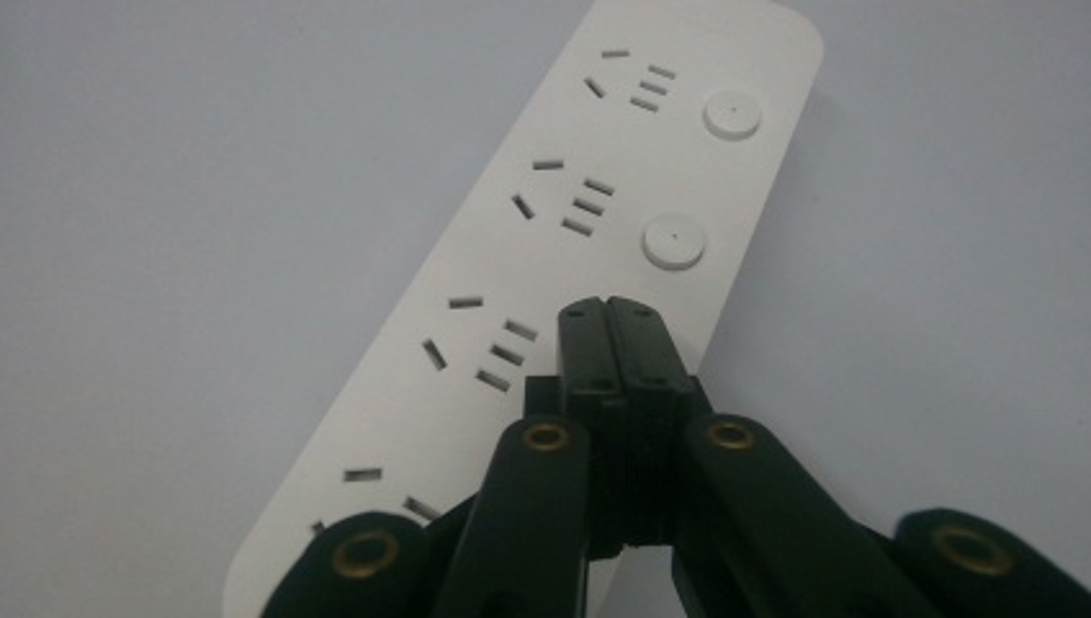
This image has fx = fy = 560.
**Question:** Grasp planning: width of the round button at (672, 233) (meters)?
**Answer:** about 0.014 meters

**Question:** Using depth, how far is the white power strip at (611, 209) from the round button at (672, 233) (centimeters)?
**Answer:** about 1.6 centimeters

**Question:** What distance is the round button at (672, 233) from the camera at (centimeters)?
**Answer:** about 13.0 centimeters

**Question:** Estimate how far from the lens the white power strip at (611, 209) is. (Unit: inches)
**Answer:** about 5.3 inches

